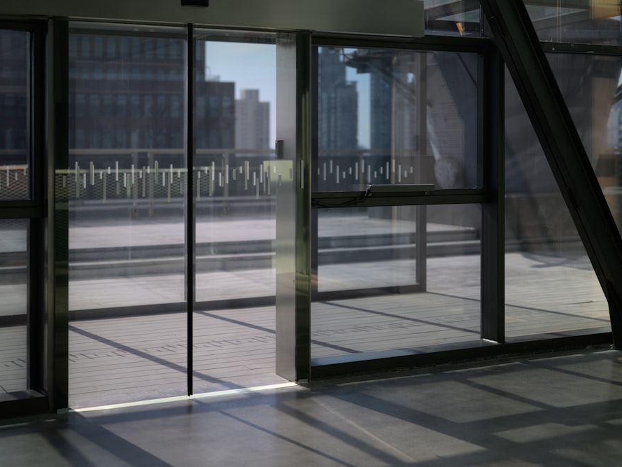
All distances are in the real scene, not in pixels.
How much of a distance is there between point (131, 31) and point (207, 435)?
2.40 metres

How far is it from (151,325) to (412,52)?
103 inches

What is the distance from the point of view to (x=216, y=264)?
18.5 feet

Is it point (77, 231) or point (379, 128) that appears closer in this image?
point (77, 231)

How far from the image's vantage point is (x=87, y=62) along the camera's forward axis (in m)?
5.14

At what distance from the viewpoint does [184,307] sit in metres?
5.49

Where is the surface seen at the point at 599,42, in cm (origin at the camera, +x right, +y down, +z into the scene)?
(226, -150, 696)

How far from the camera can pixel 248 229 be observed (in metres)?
5.71

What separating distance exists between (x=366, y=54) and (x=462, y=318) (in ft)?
6.72

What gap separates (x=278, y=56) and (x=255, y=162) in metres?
0.70

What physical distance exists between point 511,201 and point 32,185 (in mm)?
3452

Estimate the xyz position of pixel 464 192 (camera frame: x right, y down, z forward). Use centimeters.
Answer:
(111, -30, 644)

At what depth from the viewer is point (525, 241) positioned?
263 inches

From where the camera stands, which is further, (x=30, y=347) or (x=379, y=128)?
(x=379, y=128)

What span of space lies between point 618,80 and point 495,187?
152cm

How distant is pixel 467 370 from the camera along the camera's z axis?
240 inches

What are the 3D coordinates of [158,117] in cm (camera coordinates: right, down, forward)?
(-93, -71, 539)

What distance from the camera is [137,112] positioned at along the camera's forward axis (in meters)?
5.34

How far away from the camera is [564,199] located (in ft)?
22.1

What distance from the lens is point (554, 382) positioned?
574 cm

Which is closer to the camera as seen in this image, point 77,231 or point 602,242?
point 77,231
